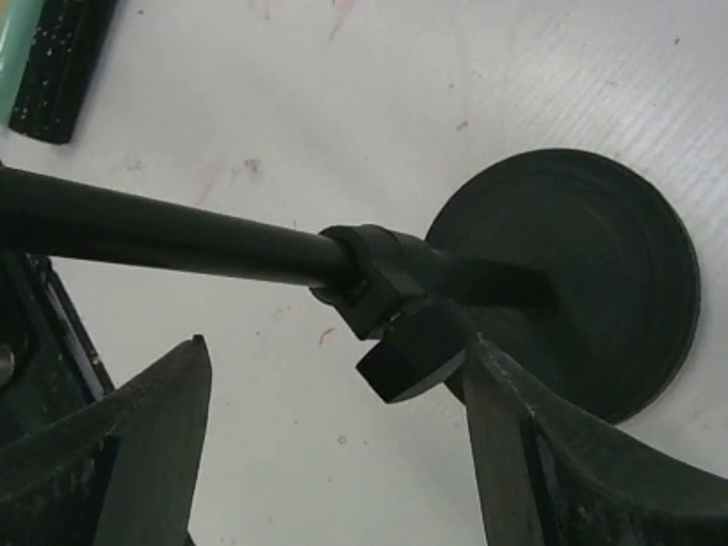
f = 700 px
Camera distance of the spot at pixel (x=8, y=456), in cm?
8.8
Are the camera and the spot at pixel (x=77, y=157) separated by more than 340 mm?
Yes
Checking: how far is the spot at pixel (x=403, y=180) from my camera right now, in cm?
33.5
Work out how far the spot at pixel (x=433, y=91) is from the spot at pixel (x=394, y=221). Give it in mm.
64
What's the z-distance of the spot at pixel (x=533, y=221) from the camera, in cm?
27.9
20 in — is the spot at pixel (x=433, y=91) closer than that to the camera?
Yes
